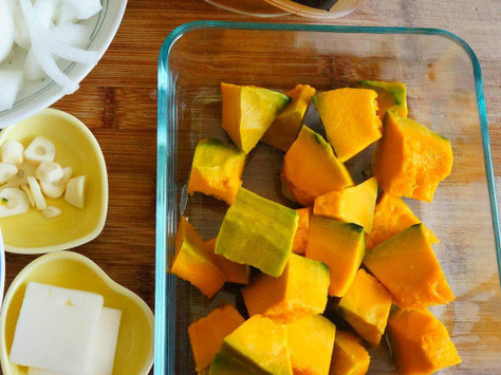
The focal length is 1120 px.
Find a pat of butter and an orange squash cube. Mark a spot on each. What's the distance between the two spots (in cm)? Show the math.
Pat of butter: at (56, 329), depth ≈ 53.1 cm
Orange squash cube: at (409, 269), depth ≈ 53.6 cm
Gap in the image plane ≈ 17.0 cm
Depth gap = 53.6 − 53.1 = 0.5 cm
Straight-line distance = √(gap in the image plane² + depth gap²) = √(17.0² + 0.5²) = 17.0 cm
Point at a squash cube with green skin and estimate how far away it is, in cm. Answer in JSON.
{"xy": [255, 356], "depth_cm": 50.1}
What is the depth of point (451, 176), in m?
0.580
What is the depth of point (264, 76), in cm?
59.8
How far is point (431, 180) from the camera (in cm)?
56.4
